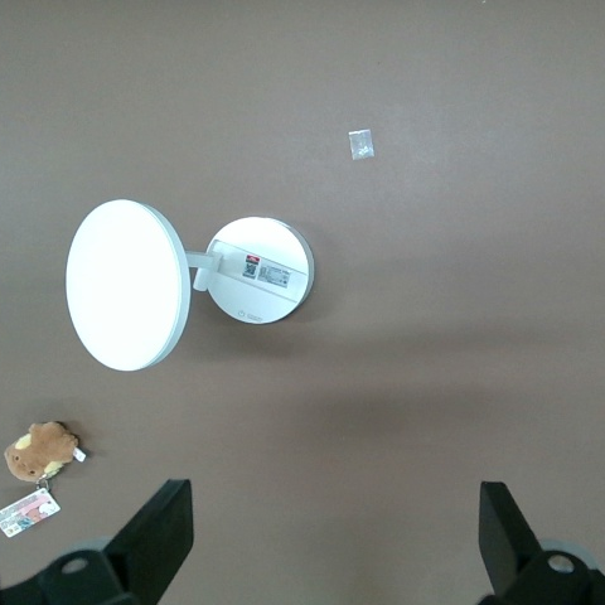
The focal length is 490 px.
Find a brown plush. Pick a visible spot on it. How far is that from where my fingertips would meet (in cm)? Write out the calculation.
Where the fingertips would meet: pixel (337, 492), depth: about 16.4 cm
Brown plush: pixel (40, 451), depth: about 58.9 cm
Ahead = object depth - fingertip depth = 58.9 - 16.4 = 42.5 cm
Right of the fingertips: about -38.8 cm
Down from the fingertips: about 11.3 cm
Straight-line distance = sqrt(ahead^2 + right^2 + down^2) = sqrt(42.5^2 + (-38.8)^2 + 11.3^2) = 58.6 cm
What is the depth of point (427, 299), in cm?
55.9
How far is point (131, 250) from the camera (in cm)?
32.6
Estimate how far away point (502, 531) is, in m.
0.12
